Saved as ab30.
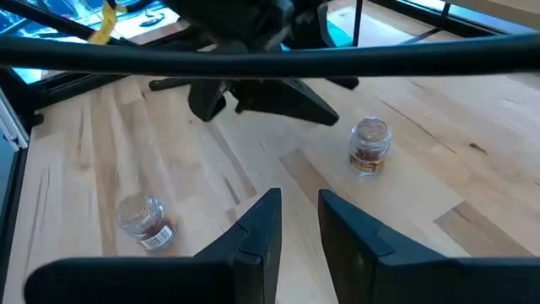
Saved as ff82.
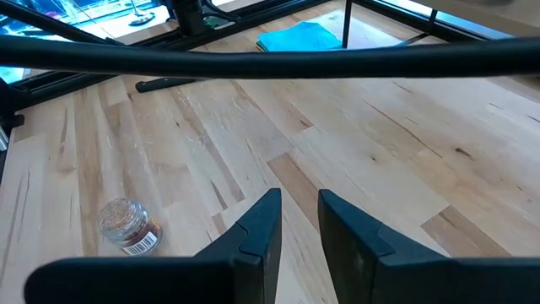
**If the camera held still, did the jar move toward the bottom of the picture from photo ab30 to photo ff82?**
Yes.

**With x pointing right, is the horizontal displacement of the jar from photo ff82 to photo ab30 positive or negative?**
Positive.

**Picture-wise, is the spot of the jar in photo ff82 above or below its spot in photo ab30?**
Below.

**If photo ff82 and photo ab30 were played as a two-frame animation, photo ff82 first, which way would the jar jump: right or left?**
Right.

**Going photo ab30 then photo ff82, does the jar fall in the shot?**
Yes.

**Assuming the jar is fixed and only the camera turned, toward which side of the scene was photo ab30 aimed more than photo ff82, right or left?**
Left.

